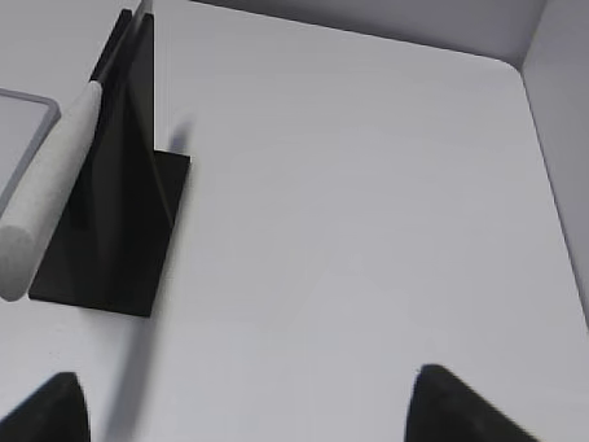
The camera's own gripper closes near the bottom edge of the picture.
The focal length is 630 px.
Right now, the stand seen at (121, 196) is 304mm from the gripper tips.
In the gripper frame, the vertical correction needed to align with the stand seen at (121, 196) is 41mm down.
